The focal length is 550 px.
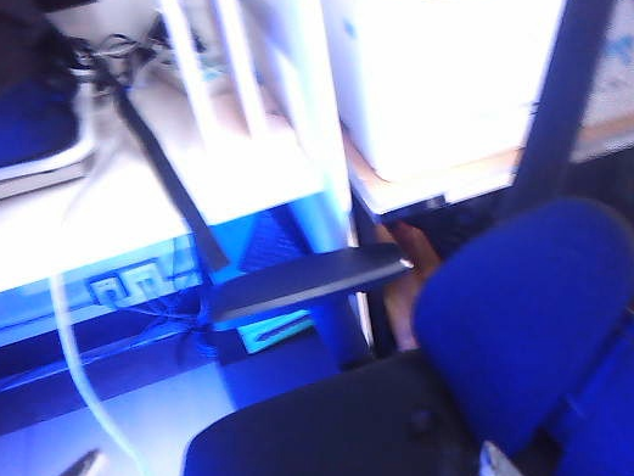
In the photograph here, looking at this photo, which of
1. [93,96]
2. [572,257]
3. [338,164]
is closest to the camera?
[572,257]

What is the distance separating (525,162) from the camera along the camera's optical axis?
23.99 inches

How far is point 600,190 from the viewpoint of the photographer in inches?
22.29

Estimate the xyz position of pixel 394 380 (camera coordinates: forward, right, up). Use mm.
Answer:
(772, 109, -200)

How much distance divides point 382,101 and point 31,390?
126.4cm

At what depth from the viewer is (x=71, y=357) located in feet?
2.232

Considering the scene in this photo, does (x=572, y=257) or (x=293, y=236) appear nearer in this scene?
(x=572, y=257)

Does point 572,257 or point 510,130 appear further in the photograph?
point 510,130

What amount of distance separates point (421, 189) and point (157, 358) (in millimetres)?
1030

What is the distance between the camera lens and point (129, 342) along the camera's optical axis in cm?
155.3

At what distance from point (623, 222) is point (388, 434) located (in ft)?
1.376

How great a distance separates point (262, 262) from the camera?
3.409 feet

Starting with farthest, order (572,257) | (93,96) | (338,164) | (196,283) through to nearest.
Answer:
(196,283) → (93,96) → (338,164) → (572,257)

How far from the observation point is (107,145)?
2.736ft

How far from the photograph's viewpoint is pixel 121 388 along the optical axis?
56.64 inches

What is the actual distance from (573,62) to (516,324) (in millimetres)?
275

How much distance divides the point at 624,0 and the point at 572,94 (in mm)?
98

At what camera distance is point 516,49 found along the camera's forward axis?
0.689m

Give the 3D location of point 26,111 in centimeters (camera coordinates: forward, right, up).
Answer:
(67.1, -33.9, 14.8)

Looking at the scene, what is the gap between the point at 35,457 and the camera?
4.340ft

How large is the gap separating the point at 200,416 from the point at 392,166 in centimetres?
85.9

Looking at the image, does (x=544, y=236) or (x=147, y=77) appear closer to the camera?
(x=544, y=236)

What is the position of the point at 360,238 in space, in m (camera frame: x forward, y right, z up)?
(0.758, 0.060, 0.000)
